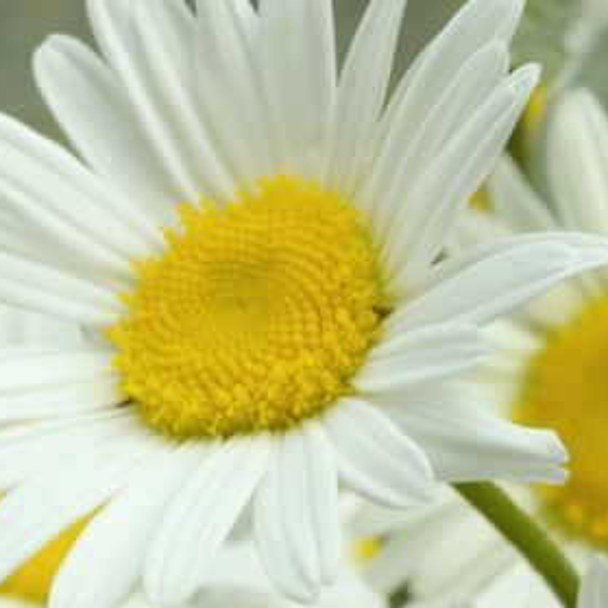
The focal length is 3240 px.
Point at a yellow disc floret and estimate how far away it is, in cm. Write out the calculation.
Pixel: (251, 312)
Edge pixels: (140, 410), (360, 216)
Span in the image = sqrt((360 - 140)**2 + (410 - 216)**2) = 293 px
Real span ~ 1.7 cm
Distance from the camera = focal length * real span / span in the image = 3240 * 1.7 / 293 = 18.8 cm
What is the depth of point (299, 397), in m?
0.176
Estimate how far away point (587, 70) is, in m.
0.205
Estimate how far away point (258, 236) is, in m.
0.186
